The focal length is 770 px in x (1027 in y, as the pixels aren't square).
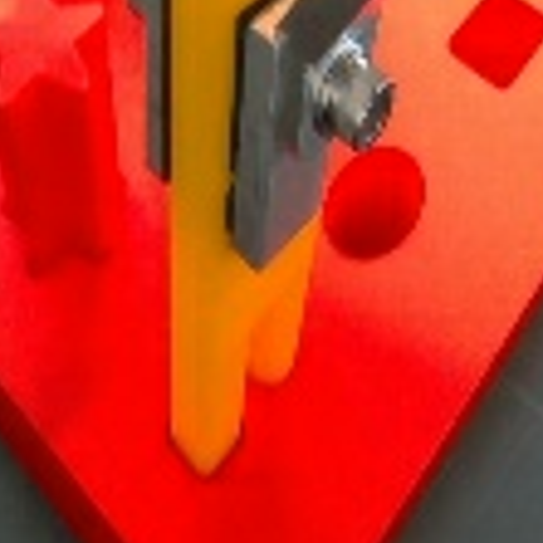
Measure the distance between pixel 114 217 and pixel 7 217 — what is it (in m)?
0.034

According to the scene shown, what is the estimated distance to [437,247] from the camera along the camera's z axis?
9.27 inches

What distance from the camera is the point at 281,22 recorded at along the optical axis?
112 millimetres

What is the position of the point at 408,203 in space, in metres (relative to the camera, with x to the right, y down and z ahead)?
(0.044, -0.016, 0.258)

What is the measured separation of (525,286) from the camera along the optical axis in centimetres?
23.2

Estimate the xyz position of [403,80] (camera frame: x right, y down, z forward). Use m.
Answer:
(0.043, -0.047, 0.265)

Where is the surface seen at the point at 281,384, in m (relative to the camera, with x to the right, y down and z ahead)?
(0.002, 0.023, 0.210)

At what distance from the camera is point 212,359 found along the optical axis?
164 millimetres

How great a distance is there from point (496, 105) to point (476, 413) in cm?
7.7

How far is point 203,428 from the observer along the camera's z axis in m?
0.180

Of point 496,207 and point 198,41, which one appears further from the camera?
point 496,207

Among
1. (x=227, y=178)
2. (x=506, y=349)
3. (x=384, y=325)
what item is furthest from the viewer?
(x=506, y=349)

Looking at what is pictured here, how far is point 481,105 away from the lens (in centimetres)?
26.2

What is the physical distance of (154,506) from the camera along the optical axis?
19.2cm

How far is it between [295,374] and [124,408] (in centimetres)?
4.7

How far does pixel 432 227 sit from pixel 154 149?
12.0 centimetres

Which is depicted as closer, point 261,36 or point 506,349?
point 261,36

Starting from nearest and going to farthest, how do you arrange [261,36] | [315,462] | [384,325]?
[261,36], [315,462], [384,325]

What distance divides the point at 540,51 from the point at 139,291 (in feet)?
0.502

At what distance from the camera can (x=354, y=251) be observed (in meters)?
0.277

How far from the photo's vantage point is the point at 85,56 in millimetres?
193

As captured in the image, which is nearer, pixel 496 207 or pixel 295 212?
pixel 295 212

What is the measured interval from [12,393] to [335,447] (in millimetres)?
88
